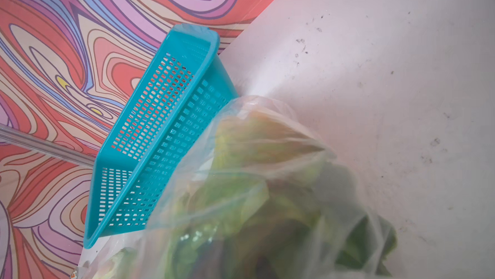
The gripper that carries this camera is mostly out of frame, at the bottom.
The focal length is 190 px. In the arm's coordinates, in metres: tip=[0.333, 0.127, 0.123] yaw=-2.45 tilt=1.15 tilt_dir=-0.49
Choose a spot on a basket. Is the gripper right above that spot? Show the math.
Basket: pixel (129, 196)
Going straight down, the gripper lands at: (313, 273)
Offset right in the picture ≈ -0.216 m
Offset up in the picture ≈ 0.092 m
Picture right, in the arm's axes = (cos(yaw), sin(yaw)) = (cos(-2.45), sin(-2.45)) = (-0.770, -0.638)
Picture up, in the arm's axes = (-sin(yaw), cos(yaw)) = (0.638, -0.770)
Move = offset right × picture right + offset up × picture up = -0.216 × (-0.770, -0.638) + 0.092 × (0.638, -0.770) = (0.225, 0.067) m
Target = tip + move = (0.333, 0.127) + (0.225, 0.067) = (0.558, 0.194) m
Distance to move = √(0.225² + 0.067²) = 0.235 m
Lined up (within 0.02 m)? 0.235 ≥ 0.02, so no
